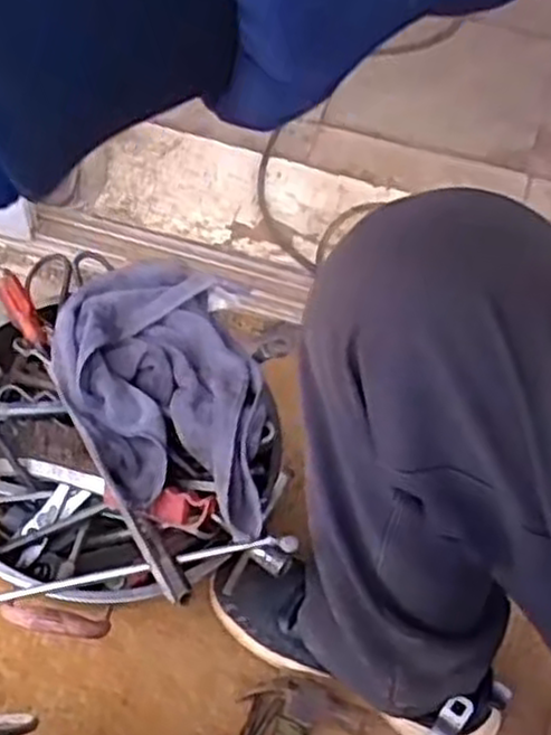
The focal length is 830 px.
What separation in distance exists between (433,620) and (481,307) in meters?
0.328

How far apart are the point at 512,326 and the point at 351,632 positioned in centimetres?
37.5

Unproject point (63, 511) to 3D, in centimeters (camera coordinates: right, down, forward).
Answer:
(-20.0, 13.5, 74.9)

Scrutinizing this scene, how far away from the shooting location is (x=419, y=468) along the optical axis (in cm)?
42.7

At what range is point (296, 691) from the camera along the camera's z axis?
79.3cm

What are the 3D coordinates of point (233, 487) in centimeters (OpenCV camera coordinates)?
(-3.7, 9.9, 67.2)

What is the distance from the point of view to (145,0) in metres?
0.121

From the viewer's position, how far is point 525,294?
37.7cm

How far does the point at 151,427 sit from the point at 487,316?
1.289 ft

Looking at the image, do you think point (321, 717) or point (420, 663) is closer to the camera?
point (420, 663)

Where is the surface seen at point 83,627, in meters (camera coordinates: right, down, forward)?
(-0.155, 0.209, 0.637)

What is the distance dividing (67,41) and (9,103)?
0.012 metres

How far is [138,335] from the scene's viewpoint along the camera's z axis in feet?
2.584

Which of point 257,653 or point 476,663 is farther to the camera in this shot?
point 257,653

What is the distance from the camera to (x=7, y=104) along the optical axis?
0.122 metres

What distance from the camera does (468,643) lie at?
2.126ft

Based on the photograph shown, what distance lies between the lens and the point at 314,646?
0.733 m

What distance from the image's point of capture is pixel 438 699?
69.8 cm

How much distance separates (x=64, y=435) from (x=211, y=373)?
147 mm

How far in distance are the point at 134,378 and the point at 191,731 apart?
1.146ft
